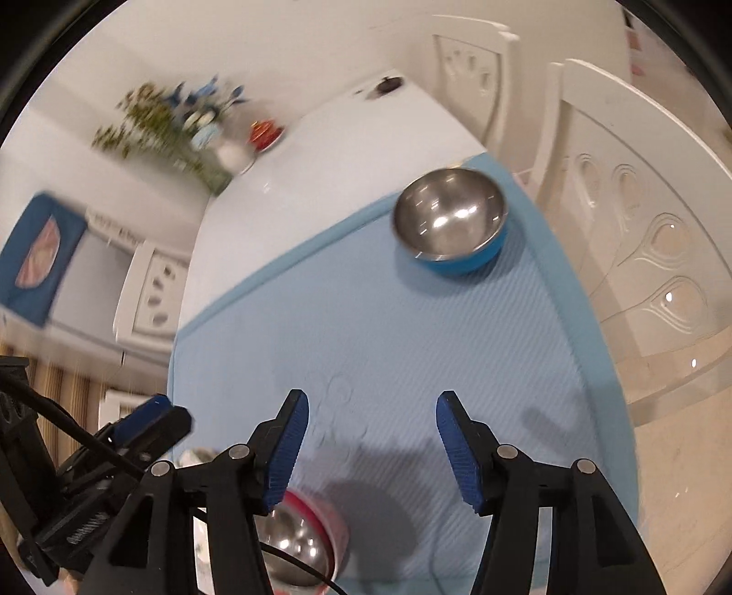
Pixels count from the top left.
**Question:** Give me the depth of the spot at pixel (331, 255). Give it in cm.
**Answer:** 38.5 cm.

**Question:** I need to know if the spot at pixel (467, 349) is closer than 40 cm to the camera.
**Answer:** Yes.

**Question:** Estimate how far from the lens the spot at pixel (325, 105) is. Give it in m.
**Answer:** Approximately 0.663 m.

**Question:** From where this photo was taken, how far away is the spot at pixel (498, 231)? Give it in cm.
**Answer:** Looks like 21.6 cm.

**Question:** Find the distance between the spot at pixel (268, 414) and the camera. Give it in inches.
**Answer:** 13.7 in, roughly.

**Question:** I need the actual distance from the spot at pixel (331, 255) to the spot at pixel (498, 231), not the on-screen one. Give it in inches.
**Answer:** Around 9.3 in.

